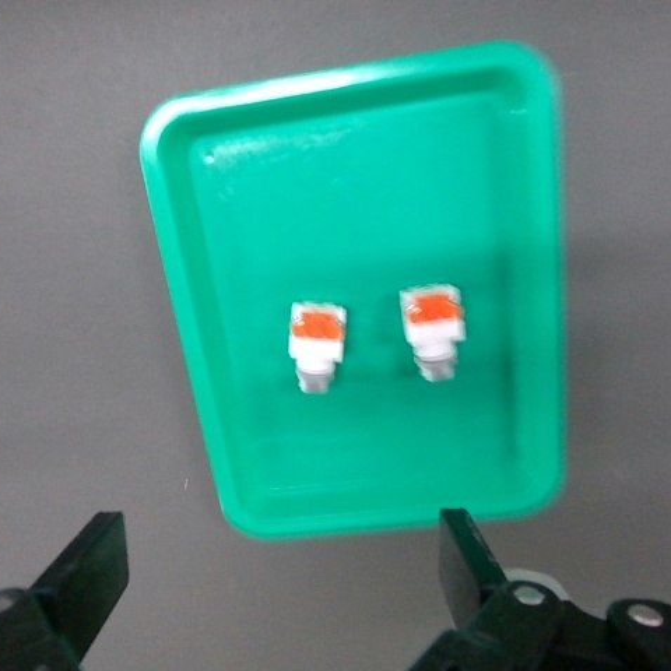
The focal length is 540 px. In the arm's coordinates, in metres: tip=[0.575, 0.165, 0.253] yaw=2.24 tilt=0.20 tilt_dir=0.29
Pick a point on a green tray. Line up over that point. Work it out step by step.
Green tray: at (181, 278)
Going straight down, the gripper lands at: (327, 343)
Error right in the image ≈ -0.101 m
Error up in the image ≈ 0.047 m
Image right, in the arm's axes = (cos(yaw), sin(yaw)) = (cos(2.24), sin(2.24)) = (-0.620, 0.784)
Image up, in the arm's axes = (-sin(yaw), cos(yaw)) = (-0.784, -0.620)
Move = error right × image right + error up × image up = -0.101 × (-0.620, 0.784) + 0.047 × (-0.784, -0.620) = (0.026, -0.108) m
New position = tip + move = (0.575, 0.165) + (0.026, -0.108) = (0.601, 0.057) m
Distance to move = √(0.026² + (-0.108)²) = 0.111 m
Lined up already (within 0.02 m)? 0.111 ≥ 0.02, so no
